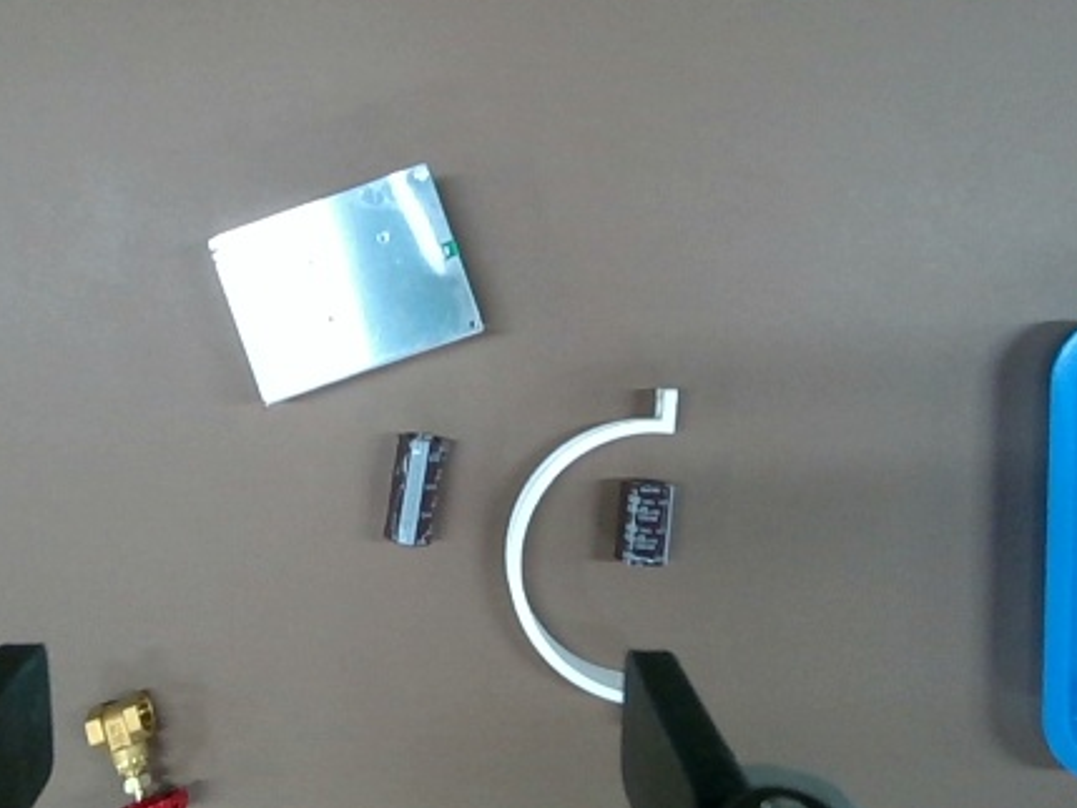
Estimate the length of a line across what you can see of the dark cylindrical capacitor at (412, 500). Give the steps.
True size ≈ 6.4 cm
Opposite edges: (404, 542), (427, 434)
Apparent size = √((427 − 404)² + (542 − 434)²) = 110 px
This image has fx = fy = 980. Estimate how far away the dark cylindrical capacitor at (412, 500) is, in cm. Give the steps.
Distance = focal length × true size ÷ apparent size = 980 × 6.4 ÷ 110 = 57.0 cm
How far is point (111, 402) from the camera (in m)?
0.589
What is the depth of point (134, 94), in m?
0.584
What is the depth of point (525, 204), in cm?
57.7
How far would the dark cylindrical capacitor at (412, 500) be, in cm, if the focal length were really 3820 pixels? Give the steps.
Distance = focal length × true size ÷ apparent size = 3820 × 6.4 ÷ 110 = 222.3 cm
